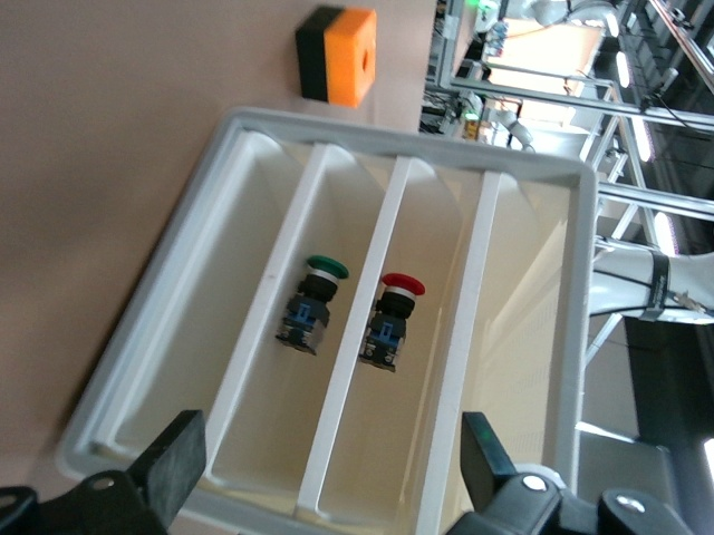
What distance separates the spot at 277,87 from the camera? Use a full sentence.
Seen from the camera, the spot at 277,87 lies at a depth of 42.9 centimetres.
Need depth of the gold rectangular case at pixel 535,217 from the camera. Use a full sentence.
There isn't a gold rectangular case in this view.
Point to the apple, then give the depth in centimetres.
This image doesn't seem to have an apple in it.
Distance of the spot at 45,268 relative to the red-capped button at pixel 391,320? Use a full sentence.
The vector from the red-capped button at pixel 391,320 to the spot at 45,268 has a length of 23.5 centimetres.
